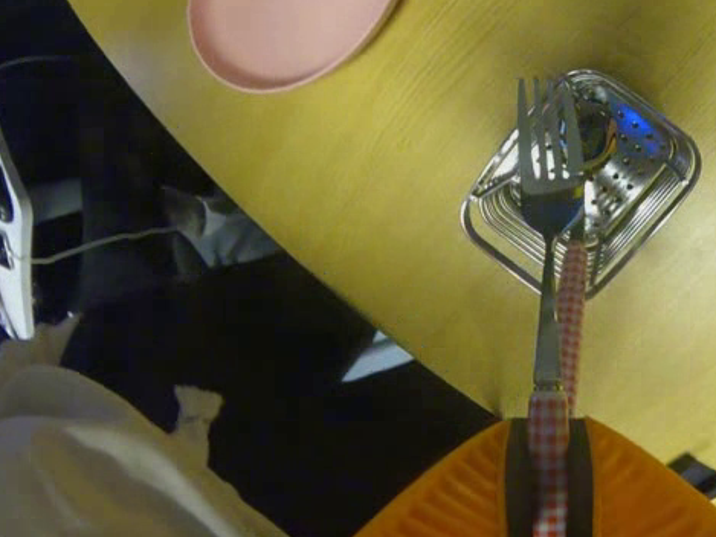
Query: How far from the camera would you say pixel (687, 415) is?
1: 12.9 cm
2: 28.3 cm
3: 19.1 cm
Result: 2
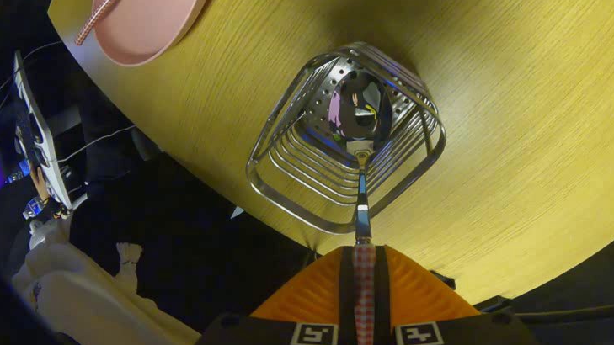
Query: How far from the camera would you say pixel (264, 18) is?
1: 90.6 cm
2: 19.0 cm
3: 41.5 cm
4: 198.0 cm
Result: 2
